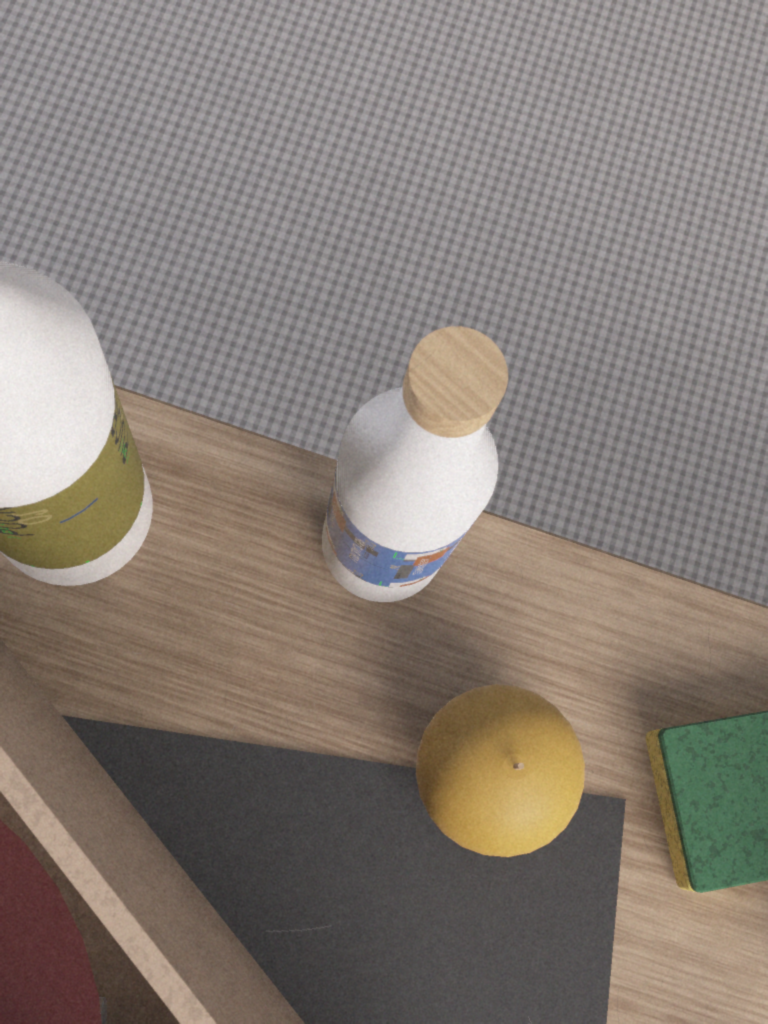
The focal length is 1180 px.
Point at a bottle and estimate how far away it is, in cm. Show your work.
Pixel: (415, 468)
Edges: (340, 446), (495, 481)
Size in the image = √((495 - 340)² + (481 - 446)²) = 159 px
Actual size ≈ 5.9 cm
Distance = focal length · actual size / size in the image = 1180 · 5.9 / 159 = 43.8 cm
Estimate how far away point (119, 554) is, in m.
0.539
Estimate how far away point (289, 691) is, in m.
0.554
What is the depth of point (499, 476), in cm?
125.4
